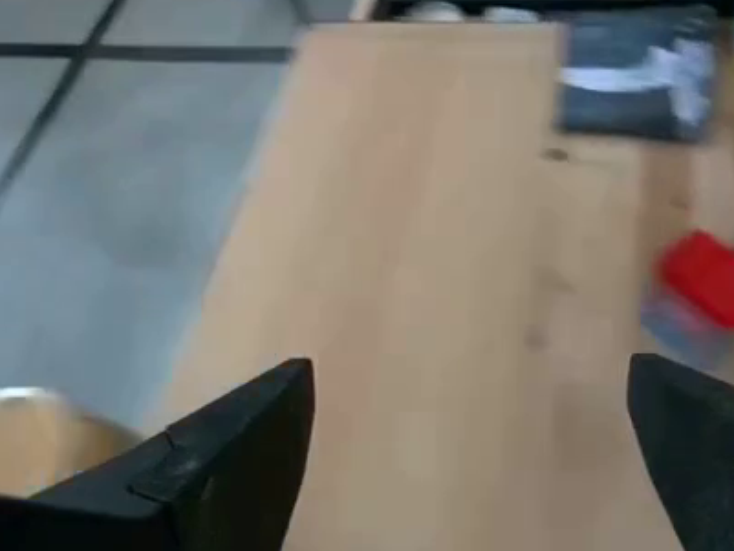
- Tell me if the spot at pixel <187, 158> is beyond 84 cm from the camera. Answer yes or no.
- Yes.
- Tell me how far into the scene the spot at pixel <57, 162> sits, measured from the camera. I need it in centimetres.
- The spot at pixel <57, 162> sits about 192.4 cm away.
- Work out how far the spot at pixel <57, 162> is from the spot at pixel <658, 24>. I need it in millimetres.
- Around 1854 mm, point to point.
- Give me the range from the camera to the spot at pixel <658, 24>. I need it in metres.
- Roughly 0.561 m from the viewpoint.
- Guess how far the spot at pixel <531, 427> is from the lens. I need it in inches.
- 16.7 in from the camera.
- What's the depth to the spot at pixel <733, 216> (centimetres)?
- Depth: 46.3 cm.
